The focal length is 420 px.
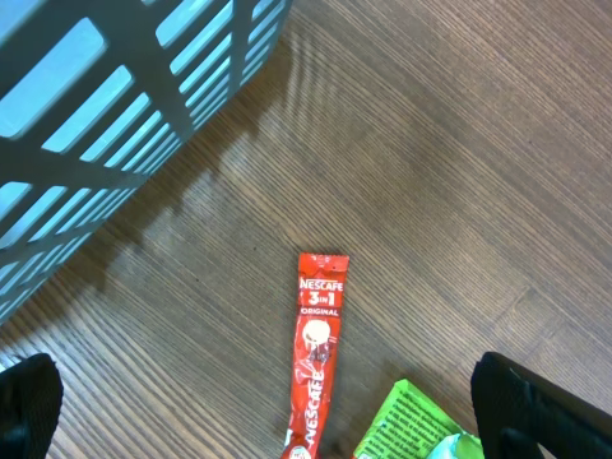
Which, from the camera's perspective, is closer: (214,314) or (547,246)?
(214,314)

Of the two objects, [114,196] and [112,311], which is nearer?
[114,196]

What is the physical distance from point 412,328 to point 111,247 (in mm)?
220

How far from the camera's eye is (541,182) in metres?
0.316

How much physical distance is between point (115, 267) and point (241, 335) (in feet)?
0.328

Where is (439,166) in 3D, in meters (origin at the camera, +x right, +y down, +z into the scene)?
(0.094, -0.045, 0.306)

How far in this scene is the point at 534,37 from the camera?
1.032 ft

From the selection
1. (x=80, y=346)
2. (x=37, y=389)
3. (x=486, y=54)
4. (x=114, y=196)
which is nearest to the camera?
(x=37, y=389)

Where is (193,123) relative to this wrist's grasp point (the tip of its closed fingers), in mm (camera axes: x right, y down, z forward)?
(-54, -94, 134)

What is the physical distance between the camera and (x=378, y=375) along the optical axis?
0.301 m

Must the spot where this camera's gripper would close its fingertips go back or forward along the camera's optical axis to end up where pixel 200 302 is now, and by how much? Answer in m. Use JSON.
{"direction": "forward", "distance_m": 0.189}

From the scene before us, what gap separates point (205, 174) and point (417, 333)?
188mm

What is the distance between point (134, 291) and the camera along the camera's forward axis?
0.277 meters

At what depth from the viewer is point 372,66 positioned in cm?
29.9

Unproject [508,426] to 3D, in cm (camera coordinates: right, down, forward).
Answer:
(4.0, 4.0, 8.6)

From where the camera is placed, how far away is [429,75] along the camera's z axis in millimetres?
304

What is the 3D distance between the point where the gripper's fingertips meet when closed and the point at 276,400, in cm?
21.5

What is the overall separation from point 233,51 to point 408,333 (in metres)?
0.222

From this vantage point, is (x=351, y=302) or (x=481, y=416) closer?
(x=481, y=416)

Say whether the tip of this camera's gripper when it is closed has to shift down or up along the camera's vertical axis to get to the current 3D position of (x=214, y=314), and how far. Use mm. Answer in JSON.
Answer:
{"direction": "down", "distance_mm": 25}

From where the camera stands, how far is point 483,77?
310 mm

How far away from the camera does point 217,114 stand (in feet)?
0.931

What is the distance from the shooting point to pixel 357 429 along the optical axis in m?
0.299

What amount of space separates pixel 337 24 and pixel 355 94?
51 mm

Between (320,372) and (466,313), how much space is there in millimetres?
115

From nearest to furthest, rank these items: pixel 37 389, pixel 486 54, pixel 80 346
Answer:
pixel 37 389 → pixel 80 346 → pixel 486 54

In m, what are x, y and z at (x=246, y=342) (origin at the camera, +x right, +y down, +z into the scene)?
(-0.042, 0.079, 0.288)
